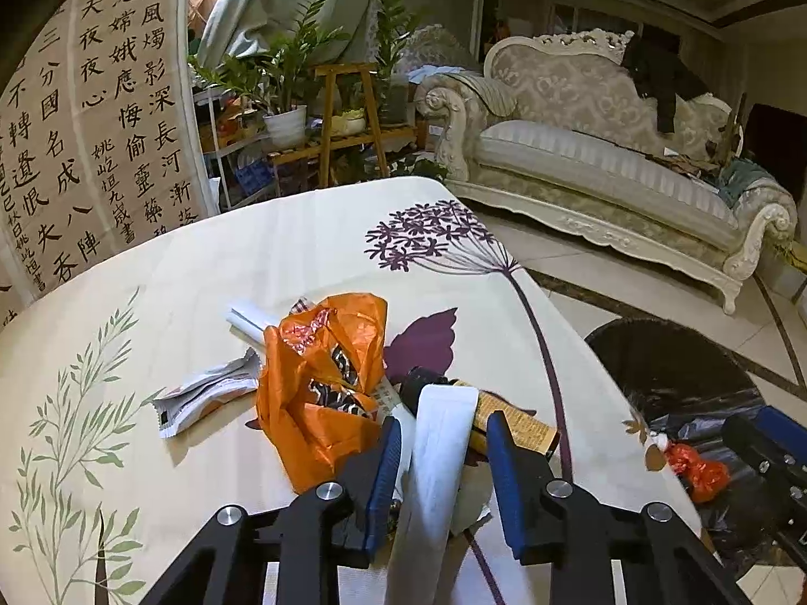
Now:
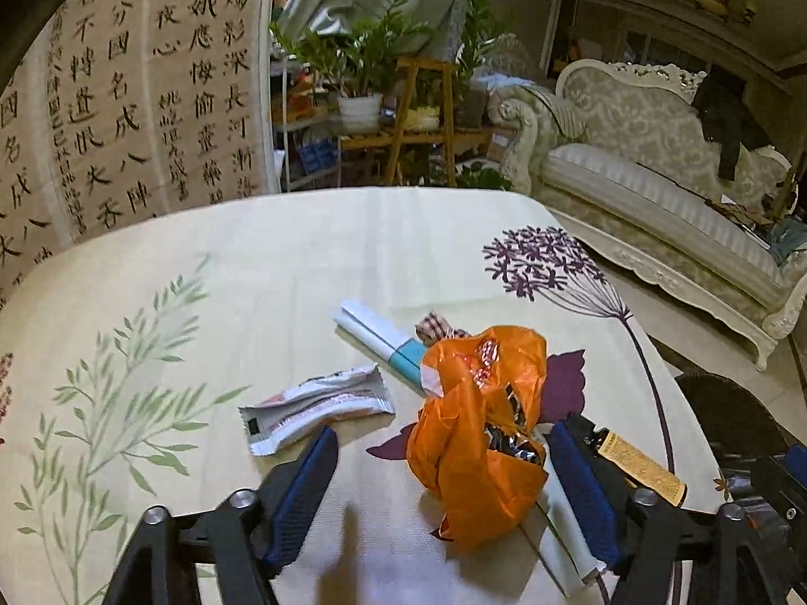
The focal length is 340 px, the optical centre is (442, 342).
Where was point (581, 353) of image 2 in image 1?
[453, 311]
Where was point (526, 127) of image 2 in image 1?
[454, 113]
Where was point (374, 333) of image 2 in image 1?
[254, 325]
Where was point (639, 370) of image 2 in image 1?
[522, 319]
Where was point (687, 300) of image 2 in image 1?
[642, 256]
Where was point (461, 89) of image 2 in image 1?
[381, 87]
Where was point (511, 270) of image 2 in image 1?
[390, 247]
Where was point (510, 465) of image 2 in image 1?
[329, 417]
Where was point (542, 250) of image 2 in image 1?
[427, 223]
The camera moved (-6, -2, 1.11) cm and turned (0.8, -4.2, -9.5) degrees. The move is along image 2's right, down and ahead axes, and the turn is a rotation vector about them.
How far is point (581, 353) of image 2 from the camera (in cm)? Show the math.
Same point in image 1: (453, 311)
Lens distortion: too large to triangulate
Depth by eye: about 19.3 cm
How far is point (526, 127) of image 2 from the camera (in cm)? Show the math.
Same point in image 1: (454, 113)
Lens distortion: too large to triangulate
Depth by eye: about 125.1 cm
